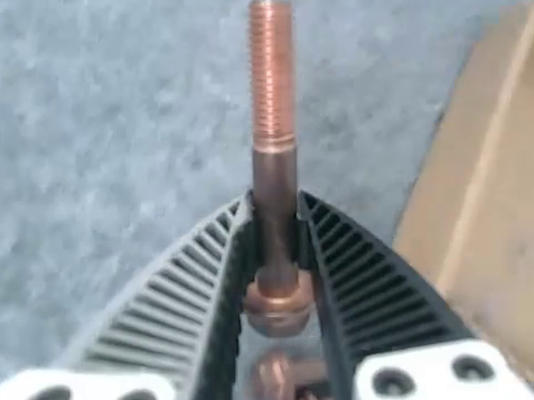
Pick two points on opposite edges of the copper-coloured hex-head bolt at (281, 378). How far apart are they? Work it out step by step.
Physical size ≈ 2.0 cm
Edge pixels: (250, 372), (309, 385)
Apparent size = sqrt((309 - 250)^2 + (385 - 372)^2) = 60 px
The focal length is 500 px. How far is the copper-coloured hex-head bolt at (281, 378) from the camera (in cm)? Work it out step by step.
Depth = focal length * physical size / apparent size = 500 * 2.0 / 60 = 16.7 cm
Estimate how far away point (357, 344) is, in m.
0.083
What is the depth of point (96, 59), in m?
0.179
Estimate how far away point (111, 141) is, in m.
0.173
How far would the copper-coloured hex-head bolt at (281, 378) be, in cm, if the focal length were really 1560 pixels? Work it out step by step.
Depth = focal length * physical size / apparent size = 1560 * 2.0 / 60 = 52.0 cm
